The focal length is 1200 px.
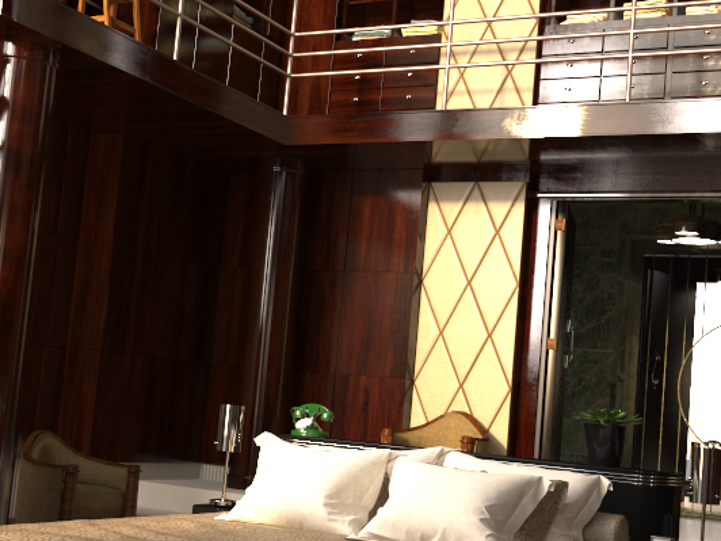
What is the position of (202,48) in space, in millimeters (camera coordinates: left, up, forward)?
(917, 1290, 6999)

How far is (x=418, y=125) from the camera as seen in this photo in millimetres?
6310

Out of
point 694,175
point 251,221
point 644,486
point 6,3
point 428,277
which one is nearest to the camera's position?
point 644,486

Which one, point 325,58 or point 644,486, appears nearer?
point 644,486

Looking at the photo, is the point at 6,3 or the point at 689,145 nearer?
the point at 6,3

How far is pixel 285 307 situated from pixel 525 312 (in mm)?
1374

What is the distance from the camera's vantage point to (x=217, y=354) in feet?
24.5

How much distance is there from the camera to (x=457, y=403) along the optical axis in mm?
6781

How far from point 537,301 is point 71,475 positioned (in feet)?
9.08

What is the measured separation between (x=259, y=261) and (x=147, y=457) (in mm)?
1306

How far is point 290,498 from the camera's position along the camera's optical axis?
12.5 feet

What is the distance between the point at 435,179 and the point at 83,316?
2.17 m

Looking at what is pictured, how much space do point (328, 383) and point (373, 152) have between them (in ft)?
4.59

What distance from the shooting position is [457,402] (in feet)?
22.2

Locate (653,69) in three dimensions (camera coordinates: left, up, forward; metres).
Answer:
(-1.61, 1.10, 6.60)

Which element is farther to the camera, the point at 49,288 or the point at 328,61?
the point at 328,61

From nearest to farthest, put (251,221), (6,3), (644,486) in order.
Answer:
(644,486)
(6,3)
(251,221)

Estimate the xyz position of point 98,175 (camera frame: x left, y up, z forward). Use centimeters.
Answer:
(147, 53, 673)

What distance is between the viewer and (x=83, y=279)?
6673 mm

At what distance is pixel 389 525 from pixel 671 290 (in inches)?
201

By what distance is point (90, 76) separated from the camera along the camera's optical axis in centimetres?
557

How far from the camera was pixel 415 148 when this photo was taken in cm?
647

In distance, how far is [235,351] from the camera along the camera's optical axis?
24.3ft
